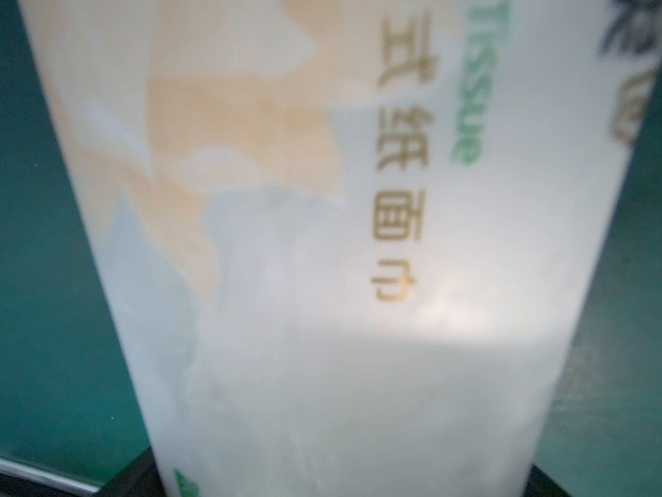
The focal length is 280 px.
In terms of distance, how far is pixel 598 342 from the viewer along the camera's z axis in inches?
3.43

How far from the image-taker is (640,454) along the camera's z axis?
9.5 centimetres

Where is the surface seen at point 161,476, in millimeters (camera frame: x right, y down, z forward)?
(-40, 51, 63)

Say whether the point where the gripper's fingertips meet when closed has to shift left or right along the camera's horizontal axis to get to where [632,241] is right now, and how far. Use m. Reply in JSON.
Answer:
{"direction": "right", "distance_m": 0.085}

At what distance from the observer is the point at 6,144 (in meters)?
0.105

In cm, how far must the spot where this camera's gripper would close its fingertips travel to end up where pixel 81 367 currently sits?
12.9

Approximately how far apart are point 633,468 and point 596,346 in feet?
0.173

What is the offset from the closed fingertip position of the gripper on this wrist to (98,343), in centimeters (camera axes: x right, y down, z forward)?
(-10.8, -1.4, 3.4)

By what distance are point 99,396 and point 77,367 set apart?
1.7cm

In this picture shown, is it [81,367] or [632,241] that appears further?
[81,367]

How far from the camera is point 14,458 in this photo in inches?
6.72

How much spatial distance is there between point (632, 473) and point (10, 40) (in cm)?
25.7

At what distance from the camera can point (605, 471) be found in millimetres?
99

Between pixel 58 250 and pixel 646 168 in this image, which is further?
pixel 58 250

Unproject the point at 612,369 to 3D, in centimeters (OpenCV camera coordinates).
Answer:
(9.2, 3.7, 8.9)

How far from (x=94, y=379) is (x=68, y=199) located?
84 mm

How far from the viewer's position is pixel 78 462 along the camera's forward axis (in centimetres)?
15.9

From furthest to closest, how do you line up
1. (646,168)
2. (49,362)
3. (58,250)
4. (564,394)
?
(49,362), (58,250), (564,394), (646,168)

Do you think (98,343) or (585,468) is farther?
(98,343)

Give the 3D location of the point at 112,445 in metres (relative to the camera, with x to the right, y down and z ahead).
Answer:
(-0.120, 0.101, 0.147)

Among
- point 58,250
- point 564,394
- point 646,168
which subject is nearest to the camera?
point 646,168

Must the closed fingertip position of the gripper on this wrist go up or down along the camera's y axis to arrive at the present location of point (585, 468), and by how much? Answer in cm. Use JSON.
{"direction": "down", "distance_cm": 2.3}

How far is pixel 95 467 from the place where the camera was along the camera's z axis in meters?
0.157

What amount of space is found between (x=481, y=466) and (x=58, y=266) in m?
0.162

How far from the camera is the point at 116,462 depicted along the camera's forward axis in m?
0.151

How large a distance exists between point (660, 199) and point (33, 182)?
0.670 feet

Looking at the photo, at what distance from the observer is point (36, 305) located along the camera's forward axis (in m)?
0.127
